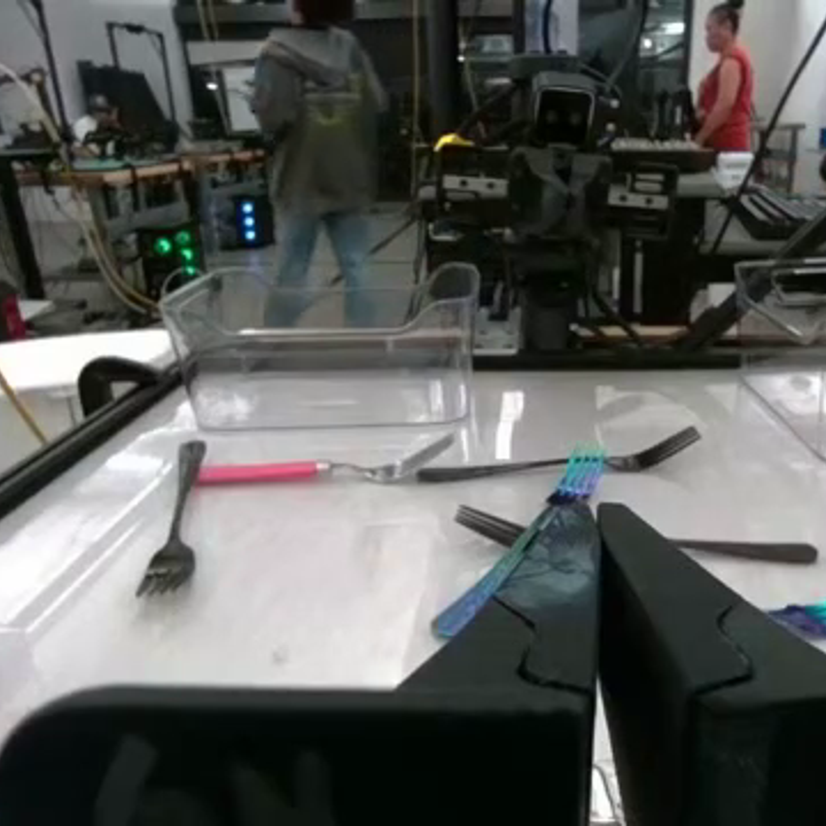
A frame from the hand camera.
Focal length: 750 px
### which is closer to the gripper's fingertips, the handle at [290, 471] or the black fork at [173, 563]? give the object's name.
black fork

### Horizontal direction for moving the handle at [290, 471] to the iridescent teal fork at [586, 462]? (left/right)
right

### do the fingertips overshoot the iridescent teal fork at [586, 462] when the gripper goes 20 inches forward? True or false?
True

